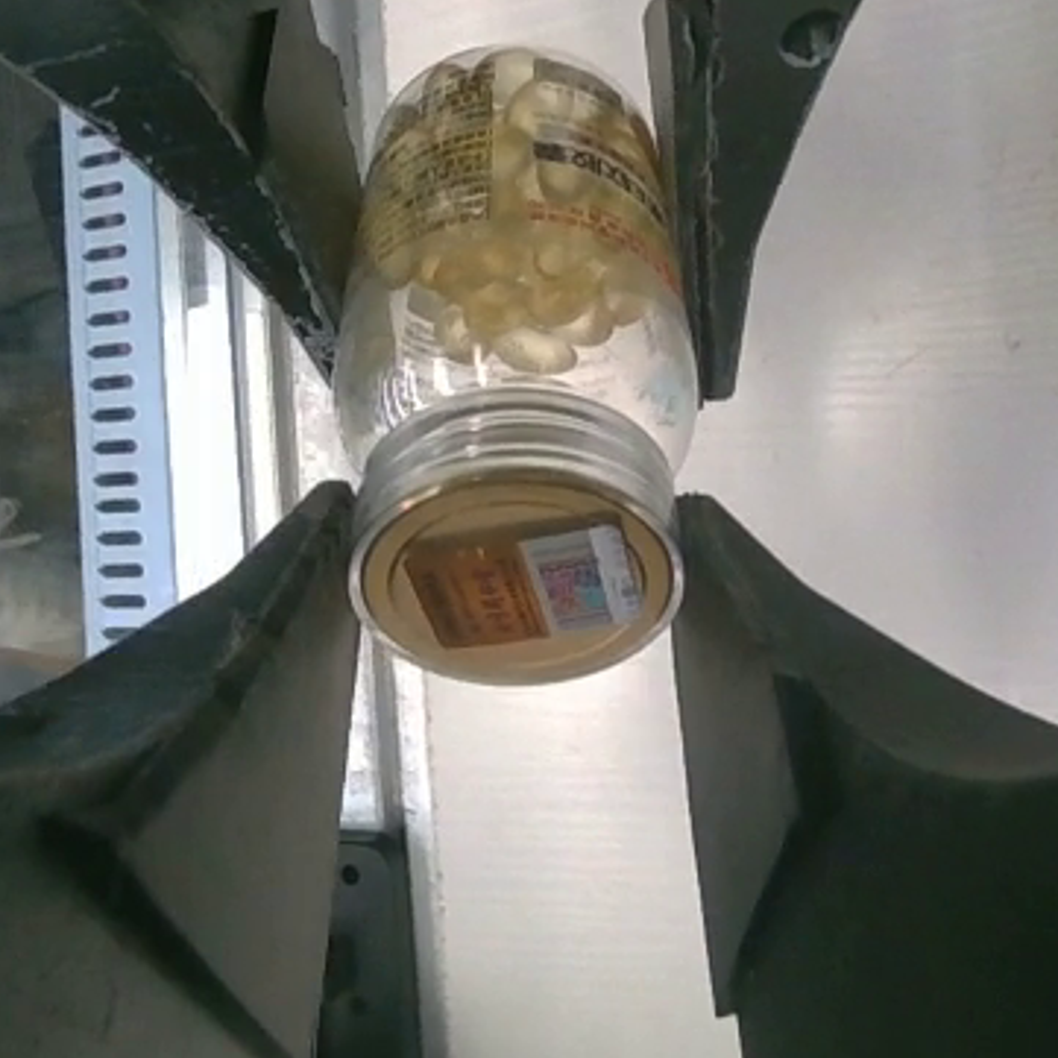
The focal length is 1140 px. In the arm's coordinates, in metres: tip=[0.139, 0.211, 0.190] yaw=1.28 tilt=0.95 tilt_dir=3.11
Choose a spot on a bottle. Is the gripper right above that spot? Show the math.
Bottle: pixel (517, 370)
Spot straight below the gripper: (520, 515)
Offset right in the image ≈ 0.004 m
Offset up in the image ≈ 0.019 m
Image right, in the arm's axes = (cos(yaw), sin(yaw)) = (cos(1.28), sin(1.28)) = (0.287, 0.958)
Image up, in the arm's axes = (-sin(yaw), cos(yaw)) = (-0.958, 0.287)
Move = offset right * image right + offset up * image up = 0.004 * (0.287, 0.958) + 0.019 * (-0.958, 0.287) = (-0.017, 0.009) m
Goal = tip + move = (0.139, 0.211) + (-0.017, 0.009) = (0.122, 0.220) m
Length of the move = sqrt((-0.017)^2 + 0.009^2) = 0.019 m
Lined up (within 0.02 m)? 0.019 < 0.02, so yes
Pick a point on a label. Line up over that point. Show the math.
Label: pixel (490, 590)
Spot straight below the gripper: (520, 515)
Offset right in the image ≈ 0.002 m
Offset up in the image ≈ -0.007 m
Image right, in the arm's axes = (cos(yaw), sin(yaw)) = (cos(1.28), sin(1.28)) = (0.287, 0.958)
Image up, in the arm's axes = (-sin(yaw), cos(yaw)) = (-0.958, 0.287)
Move = offset right * image right + offset up * image up = 0.002 * (0.287, 0.958) + (-0.007) * (-0.958, 0.287) = (0.007, 0.000) m
Goal = tip + move = (0.139, 0.211) + (0.007, 0.000) = (0.146, 0.211) m
Length of the move = sqrt(0.007^2 + 0.000^2) = 0.007 m
Already lined up (within 0.02 m)? 0.007 < 0.02, so yes
